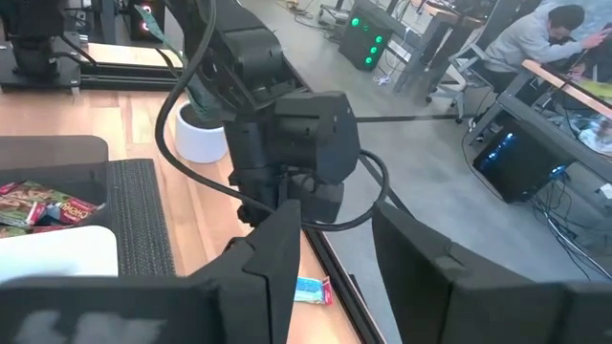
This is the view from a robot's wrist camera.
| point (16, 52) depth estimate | 53 cm |
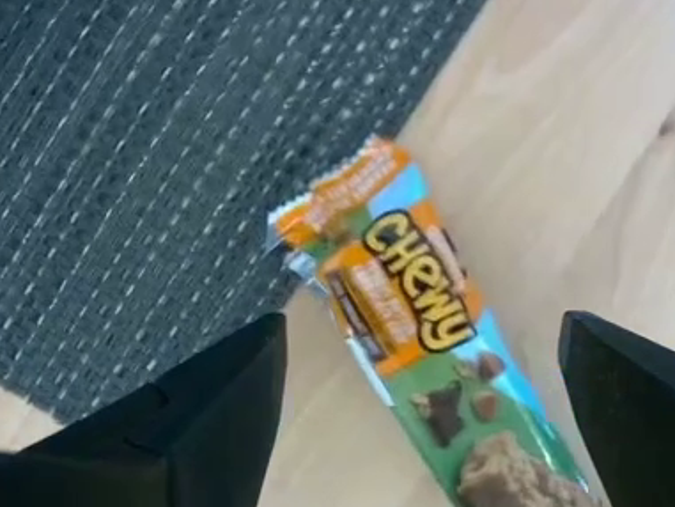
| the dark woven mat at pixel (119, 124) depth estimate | 14 cm |
